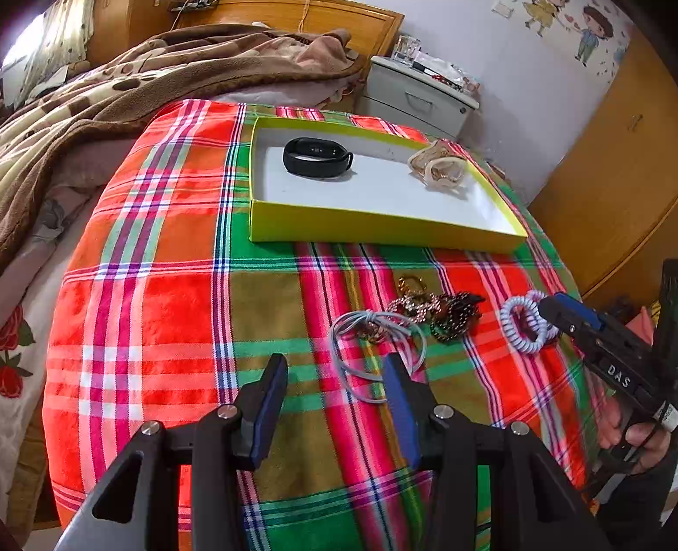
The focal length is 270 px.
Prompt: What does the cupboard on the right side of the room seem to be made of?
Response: It seems to be made of wood.

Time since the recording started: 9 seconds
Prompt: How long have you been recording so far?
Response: I have been recording for 9 seconds.

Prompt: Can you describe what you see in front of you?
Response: A bright plaid cloth covers a surface in a bedroom, holding a shallow box with a black wristband in it and several hair ties and cords, while a person's hand holds another gripper at the right.

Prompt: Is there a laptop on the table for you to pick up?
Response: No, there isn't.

Prompt: Would you say the yellow-edged tray at pixel <380, 229> lies more than 40 centimetres from where the camera is?
Response: No.

